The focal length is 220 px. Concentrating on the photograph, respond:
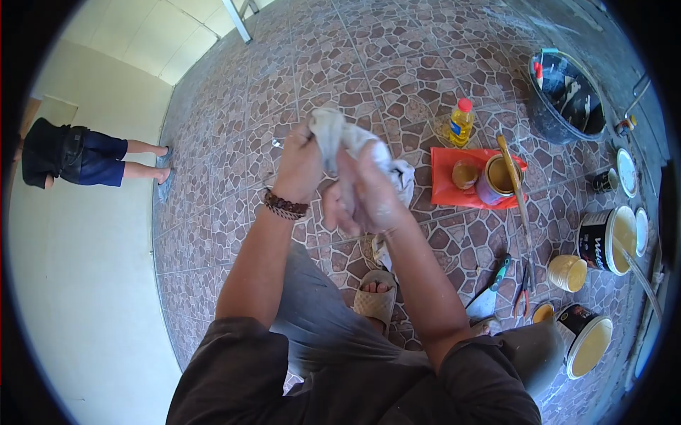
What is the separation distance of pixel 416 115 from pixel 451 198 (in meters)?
0.278

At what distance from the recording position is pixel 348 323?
1.100 ft

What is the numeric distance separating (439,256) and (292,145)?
479 mm

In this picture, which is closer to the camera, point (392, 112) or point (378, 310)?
point (378, 310)

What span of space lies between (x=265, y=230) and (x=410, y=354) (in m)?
0.353

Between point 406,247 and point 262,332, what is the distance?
22.4cm

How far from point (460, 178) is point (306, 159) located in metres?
0.442

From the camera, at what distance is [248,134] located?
2.890 ft

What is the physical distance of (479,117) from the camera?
0.512 metres

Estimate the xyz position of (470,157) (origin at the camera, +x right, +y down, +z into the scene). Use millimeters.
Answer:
(343, -155, 496)

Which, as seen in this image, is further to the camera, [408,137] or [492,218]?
[408,137]

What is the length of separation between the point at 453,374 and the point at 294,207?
0.291m

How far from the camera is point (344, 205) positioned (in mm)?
278

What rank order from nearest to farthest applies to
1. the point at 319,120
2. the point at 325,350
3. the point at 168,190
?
the point at 319,120, the point at 325,350, the point at 168,190

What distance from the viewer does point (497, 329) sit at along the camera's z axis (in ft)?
1.413

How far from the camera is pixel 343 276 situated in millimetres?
639

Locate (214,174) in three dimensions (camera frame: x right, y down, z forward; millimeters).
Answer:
(-652, -209, 964)

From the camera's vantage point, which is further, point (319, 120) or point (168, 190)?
point (168, 190)

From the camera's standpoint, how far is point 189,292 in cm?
99.3

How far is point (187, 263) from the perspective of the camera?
1.011 metres

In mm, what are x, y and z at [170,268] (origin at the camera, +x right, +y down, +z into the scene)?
(-1189, 366, 1127)

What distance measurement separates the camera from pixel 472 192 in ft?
1.694

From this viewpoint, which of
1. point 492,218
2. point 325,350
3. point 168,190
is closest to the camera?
point 325,350
